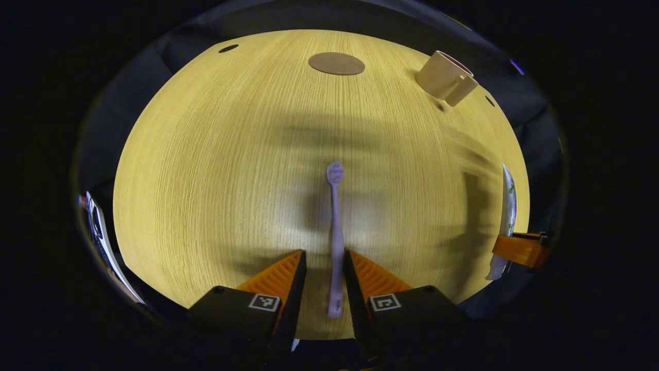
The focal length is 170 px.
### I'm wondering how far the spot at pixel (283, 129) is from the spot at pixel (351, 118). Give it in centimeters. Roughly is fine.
around 6 cm

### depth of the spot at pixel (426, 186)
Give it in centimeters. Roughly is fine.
around 14 cm

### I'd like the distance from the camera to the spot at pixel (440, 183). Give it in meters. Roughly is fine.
around 0.14 m

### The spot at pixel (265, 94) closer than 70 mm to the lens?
no

